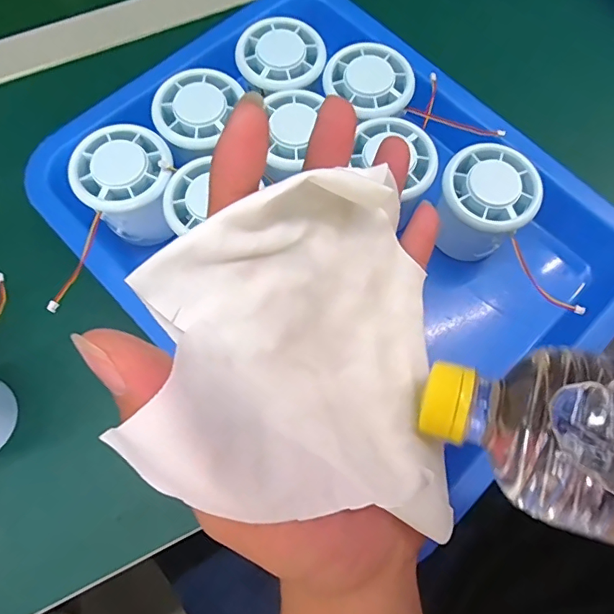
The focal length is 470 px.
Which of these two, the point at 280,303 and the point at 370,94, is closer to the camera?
the point at 280,303

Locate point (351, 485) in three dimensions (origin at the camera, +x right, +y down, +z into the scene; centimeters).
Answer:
(1.4, 5.6, 15.1)

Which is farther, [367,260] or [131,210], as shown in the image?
[131,210]

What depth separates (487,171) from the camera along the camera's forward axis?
27.3 cm

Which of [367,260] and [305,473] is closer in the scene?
[305,473]

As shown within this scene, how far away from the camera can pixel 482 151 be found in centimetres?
27.7

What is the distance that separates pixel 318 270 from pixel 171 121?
6.52 inches

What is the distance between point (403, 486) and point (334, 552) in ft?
0.136

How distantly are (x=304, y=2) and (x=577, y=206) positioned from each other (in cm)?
24.3

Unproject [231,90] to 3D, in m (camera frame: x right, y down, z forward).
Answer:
(-0.046, -0.134, 0.294)

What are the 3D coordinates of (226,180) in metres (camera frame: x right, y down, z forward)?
(-0.026, -0.041, 0.155)

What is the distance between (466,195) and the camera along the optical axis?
10.66 inches

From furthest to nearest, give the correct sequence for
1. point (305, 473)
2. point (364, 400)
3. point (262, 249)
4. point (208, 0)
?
1. point (208, 0)
2. point (364, 400)
3. point (262, 249)
4. point (305, 473)

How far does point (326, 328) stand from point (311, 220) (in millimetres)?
42

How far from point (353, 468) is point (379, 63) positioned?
0.250m

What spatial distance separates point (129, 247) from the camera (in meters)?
0.311

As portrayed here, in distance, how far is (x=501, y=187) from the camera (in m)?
0.271

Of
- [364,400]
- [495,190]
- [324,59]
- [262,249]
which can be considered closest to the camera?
[262,249]

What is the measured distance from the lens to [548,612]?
0.820 feet

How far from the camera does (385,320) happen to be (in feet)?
0.667

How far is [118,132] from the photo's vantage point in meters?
0.281

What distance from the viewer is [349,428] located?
174 mm
